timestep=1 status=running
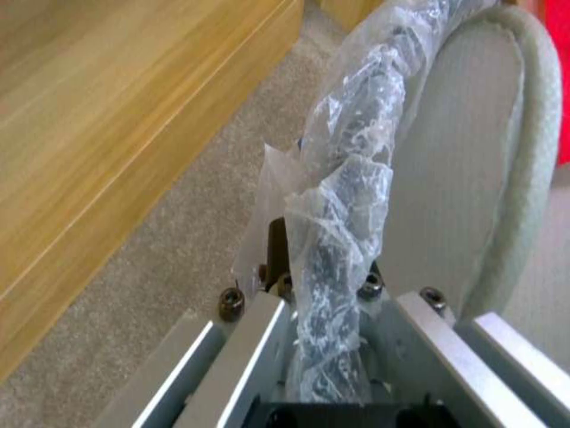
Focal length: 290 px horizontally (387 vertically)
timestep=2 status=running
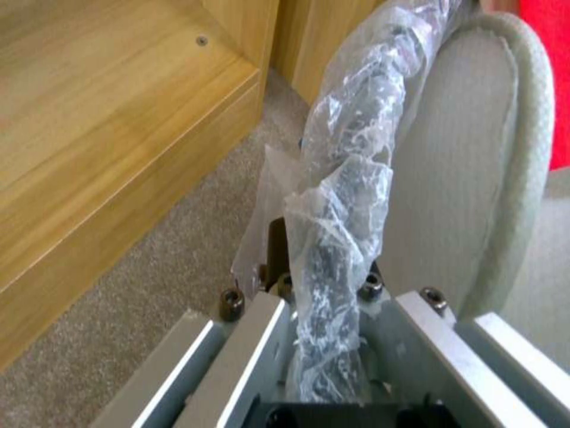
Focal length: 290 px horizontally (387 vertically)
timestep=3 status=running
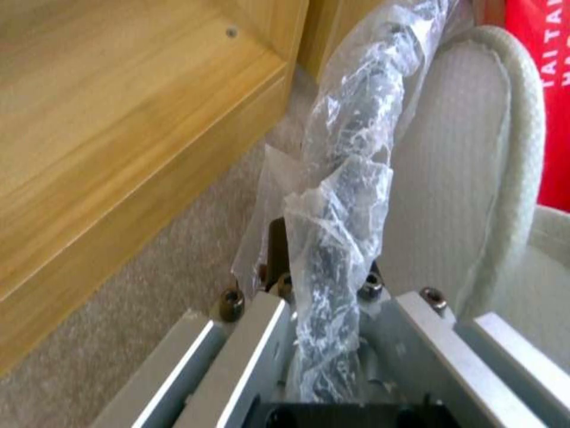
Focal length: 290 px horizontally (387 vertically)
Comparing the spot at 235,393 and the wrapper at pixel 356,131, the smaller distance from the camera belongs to the spot at 235,393.
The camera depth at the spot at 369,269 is ten centimetres.
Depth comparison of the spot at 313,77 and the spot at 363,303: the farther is the spot at 313,77.
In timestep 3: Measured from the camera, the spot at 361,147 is eleven centimetres away.
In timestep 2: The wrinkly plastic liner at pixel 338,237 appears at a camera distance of ten centimetres.
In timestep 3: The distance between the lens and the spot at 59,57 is thirty centimetres.
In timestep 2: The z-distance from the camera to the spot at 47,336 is twenty-nine centimetres.
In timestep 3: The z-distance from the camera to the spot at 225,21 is thirty-six centimetres.
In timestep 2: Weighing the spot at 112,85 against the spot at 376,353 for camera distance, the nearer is the spot at 376,353.
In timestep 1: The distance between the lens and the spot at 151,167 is thirty-four centimetres.
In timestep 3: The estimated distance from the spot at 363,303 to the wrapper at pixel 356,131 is five centimetres.
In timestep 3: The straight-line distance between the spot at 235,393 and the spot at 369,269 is six centimetres.
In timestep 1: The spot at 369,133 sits eleven centimetres from the camera.
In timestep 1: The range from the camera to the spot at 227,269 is thirty-seven centimetres.
